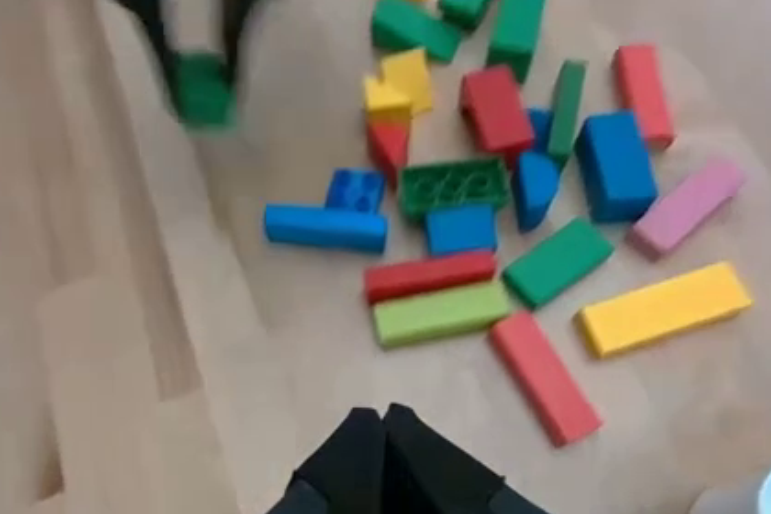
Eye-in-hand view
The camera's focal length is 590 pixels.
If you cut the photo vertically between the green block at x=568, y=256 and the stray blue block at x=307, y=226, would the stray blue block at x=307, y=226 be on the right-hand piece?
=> no
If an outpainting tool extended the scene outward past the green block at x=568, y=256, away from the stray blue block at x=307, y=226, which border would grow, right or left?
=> right
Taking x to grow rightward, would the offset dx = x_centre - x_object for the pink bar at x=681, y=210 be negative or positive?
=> negative
